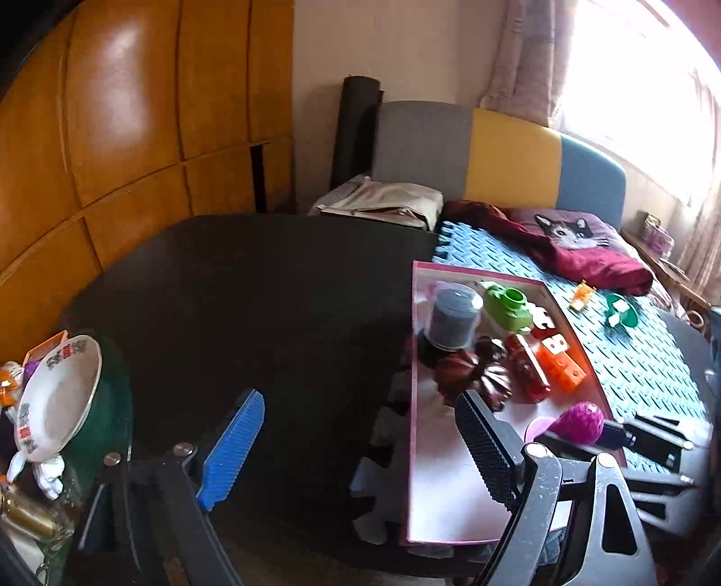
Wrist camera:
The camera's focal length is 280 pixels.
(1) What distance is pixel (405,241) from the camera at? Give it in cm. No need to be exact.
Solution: ~48 centimeters.
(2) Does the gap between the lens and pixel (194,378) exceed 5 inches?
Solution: Yes.
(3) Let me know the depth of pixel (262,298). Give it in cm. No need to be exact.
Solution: ~35 centimeters.
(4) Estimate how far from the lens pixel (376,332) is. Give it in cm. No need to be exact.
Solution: ~30 centimeters.
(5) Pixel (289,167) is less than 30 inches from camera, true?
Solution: No.
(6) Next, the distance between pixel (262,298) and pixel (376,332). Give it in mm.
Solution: ~161 millimeters.
